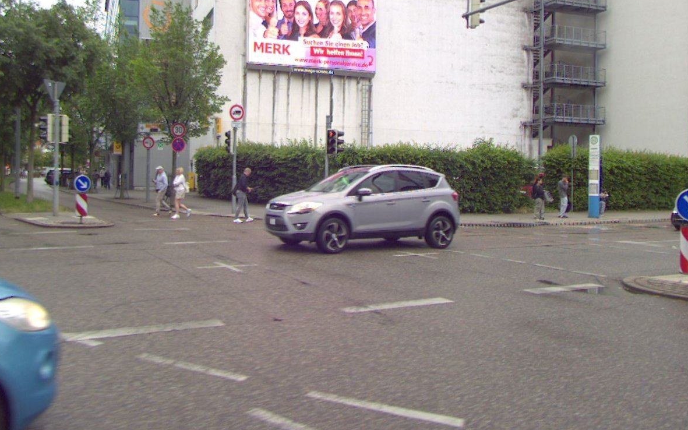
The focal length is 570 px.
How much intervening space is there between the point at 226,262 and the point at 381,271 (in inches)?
96.1

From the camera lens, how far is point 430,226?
12.6 metres

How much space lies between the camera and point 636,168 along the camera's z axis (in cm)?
3141

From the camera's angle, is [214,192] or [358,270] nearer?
[358,270]

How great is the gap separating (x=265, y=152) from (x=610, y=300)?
19.6 m

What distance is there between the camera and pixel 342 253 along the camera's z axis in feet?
34.0

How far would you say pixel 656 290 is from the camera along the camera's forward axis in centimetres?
811

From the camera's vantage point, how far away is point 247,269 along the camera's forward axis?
843 cm

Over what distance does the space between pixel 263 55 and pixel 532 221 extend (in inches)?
839

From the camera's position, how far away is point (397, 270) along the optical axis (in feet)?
29.3

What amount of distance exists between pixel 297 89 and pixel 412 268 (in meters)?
31.0

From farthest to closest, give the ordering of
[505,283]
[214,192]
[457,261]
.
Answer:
[214,192], [457,261], [505,283]

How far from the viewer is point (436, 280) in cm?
834

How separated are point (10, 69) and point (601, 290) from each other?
61.3 ft

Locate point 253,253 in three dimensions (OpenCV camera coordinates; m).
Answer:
(-1.62, 0.66, 10.12)

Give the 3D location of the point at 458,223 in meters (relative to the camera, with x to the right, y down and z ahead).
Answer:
(2.45, 0.16, 12.94)

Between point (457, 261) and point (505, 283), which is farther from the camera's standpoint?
point (457, 261)

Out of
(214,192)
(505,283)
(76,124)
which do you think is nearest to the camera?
(505,283)

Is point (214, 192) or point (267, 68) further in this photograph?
point (267, 68)

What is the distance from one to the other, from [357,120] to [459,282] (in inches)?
1308

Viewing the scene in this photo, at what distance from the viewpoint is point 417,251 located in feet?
36.2

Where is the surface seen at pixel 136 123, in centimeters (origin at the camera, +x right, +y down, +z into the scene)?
(-1013, -427, 2676)

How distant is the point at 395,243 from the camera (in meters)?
12.2
